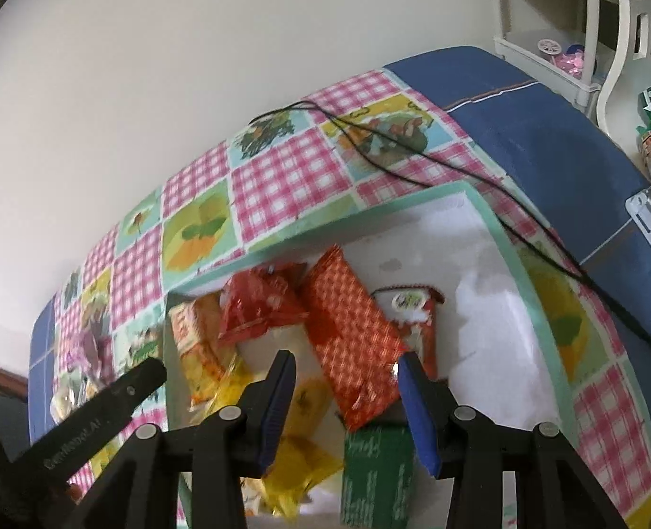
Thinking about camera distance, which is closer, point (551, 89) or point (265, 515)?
point (265, 515)

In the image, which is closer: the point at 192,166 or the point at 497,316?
the point at 497,316

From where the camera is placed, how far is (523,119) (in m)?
0.244

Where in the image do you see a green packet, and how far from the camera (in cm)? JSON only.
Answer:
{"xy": [375, 477], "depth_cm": 13.5}

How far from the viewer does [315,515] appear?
153mm

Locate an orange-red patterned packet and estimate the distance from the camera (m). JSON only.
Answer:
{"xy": [356, 345], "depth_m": 0.173}

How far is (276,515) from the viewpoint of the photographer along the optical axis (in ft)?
0.494

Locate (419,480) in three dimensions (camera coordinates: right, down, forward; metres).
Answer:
(0.060, 0.140, 0.144)

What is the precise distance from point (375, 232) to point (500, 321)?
4.71 inches

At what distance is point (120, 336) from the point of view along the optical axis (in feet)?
1.013

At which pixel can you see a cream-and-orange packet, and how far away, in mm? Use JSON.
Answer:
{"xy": [194, 340], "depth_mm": 206}

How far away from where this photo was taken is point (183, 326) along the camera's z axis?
21.7 cm

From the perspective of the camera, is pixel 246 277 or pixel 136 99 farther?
pixel 136 99

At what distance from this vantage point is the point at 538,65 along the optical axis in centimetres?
29.1

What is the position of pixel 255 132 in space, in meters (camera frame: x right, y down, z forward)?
(-0.099, -0.186, 0.373)

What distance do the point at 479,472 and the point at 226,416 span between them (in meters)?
0.069

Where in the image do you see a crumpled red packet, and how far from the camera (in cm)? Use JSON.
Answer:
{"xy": [256, 307], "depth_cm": 19.1}

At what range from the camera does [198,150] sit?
403mm

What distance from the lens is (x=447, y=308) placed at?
19.1 centimetres

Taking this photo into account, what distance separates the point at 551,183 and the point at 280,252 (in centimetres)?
25.6

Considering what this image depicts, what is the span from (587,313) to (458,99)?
10.71 inches
